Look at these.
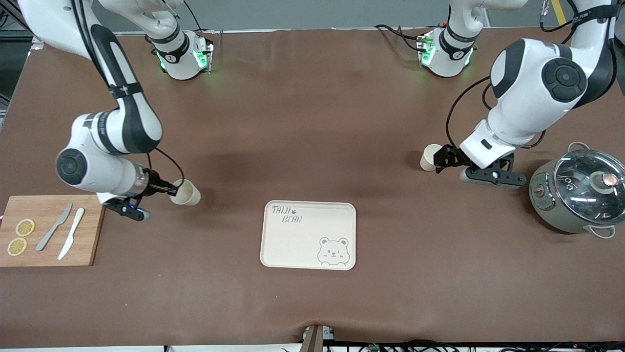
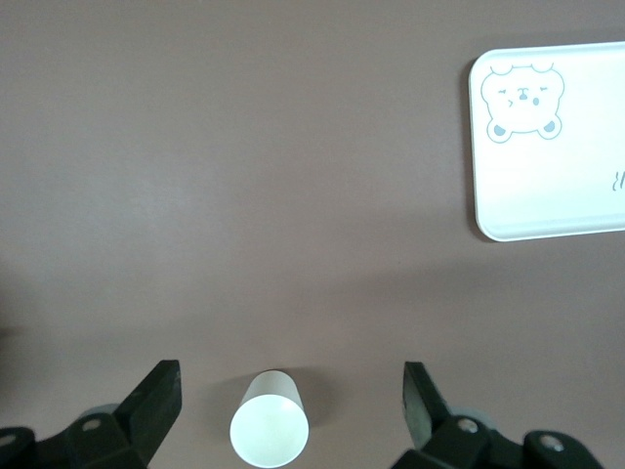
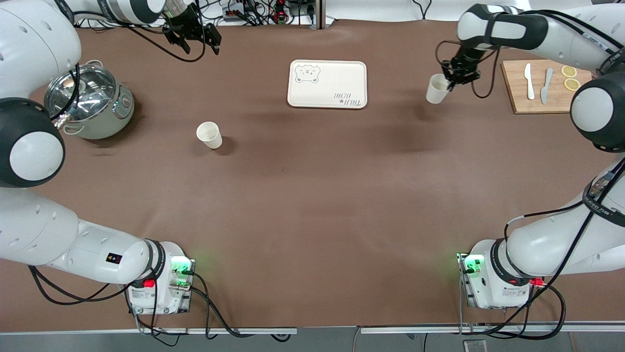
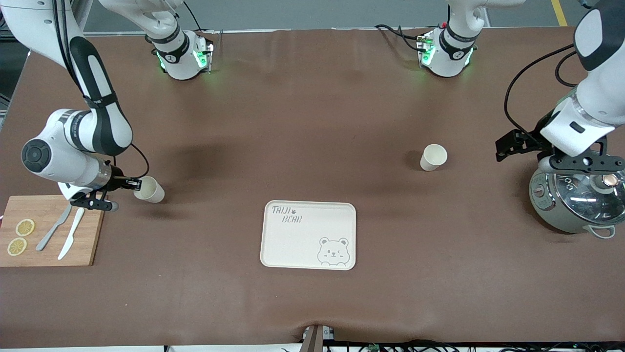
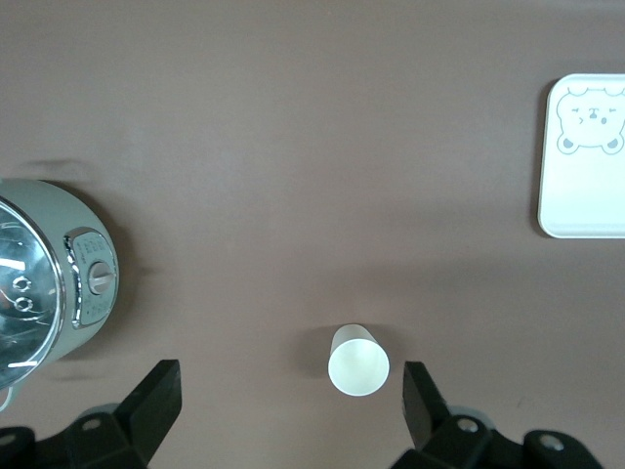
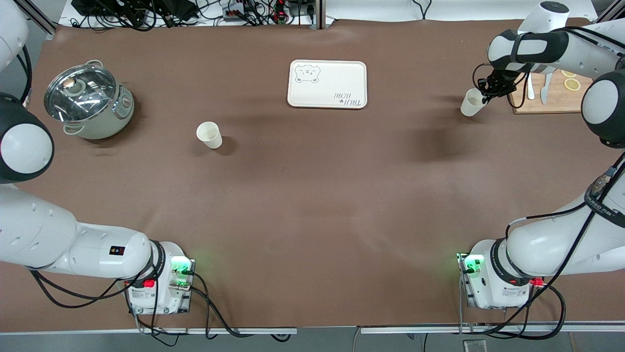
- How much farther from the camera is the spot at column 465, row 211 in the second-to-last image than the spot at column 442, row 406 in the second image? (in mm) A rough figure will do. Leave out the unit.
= 421
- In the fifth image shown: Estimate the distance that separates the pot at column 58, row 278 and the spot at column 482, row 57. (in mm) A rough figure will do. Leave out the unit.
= 595
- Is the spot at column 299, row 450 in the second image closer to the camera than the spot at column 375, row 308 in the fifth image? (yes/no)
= Yes.
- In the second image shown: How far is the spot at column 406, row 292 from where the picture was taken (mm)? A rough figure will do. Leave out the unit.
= 458
